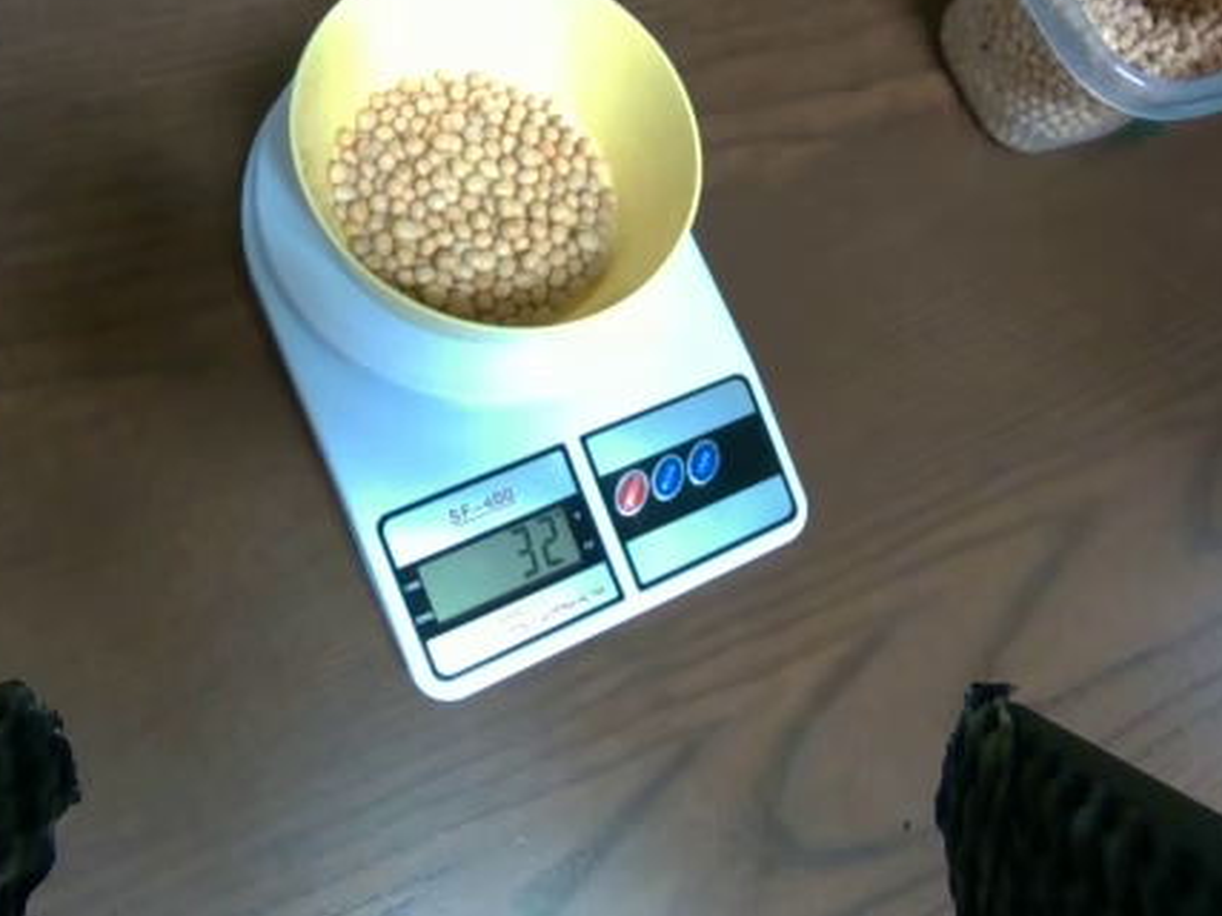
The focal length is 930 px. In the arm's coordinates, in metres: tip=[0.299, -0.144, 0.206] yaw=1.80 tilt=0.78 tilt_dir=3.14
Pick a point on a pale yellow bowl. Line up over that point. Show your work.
Pale yellow bowl: at (470, 10)
Going straight down, the gripper lands at: (355, 722)
Offset right in the image: about 0.017 m
Offset up in the image: about 0.208 m
Image right, in the arm's axes = (cos(yaw), sin(yaw)) = (cos(1.80), sin(1.80)) = (-0.227, 0.974)
Image up, in the arm's axes = (-sin(yaw), cos(yaw)) = (-0.974, -0.227)
Move = offset right * image right + offset up * image up = 0.017 * (-0.227, 0.974) + 0.208 * (-0.974, -0.227) = (-0.206, -0.031) m
New position = tip + move = (0.299, -0.144) + (-0.206, -0.031) = (0.093, -0.175) m
Distance to move = sqrt((-0.206)^2 + (-0.031)^2) = 0.208 m
Lined up to begin with (within 0.02 m)? 0.208 >= 0.02, so no
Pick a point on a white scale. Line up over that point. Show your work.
White scale: at (559, 468)
Going straight down, the gripper lands at: (355, 722)
Offset right in the image: about 0.060 m
Offset up in the image: about 0.081 m
Image right, in the arm's axes = (cos(yaw), sin(yaw)) = (cos(1.80), sin(1.80)) = (-0.227, 0.974)
Image up, in the arm's axes = (-sin(yaw), cos(yaw)) = (-0.974, -0.227)
Move = offset right * image right + offset up * image up = 0.060 * (-0.227, 0.974) + 0.081 * (-0.974, -0.227) = (-0.093, 0.040) m
New position = tip + move = (0.299, -0.144) + (-0.093, 0.040) = (0.206, -0.104) m
Distance to move = sqrt((-0.093)^2 + 0.040^2) = 0.101 m
Lined up to begin with (within 0.02 m)? 0.101 >= 0.02, so no
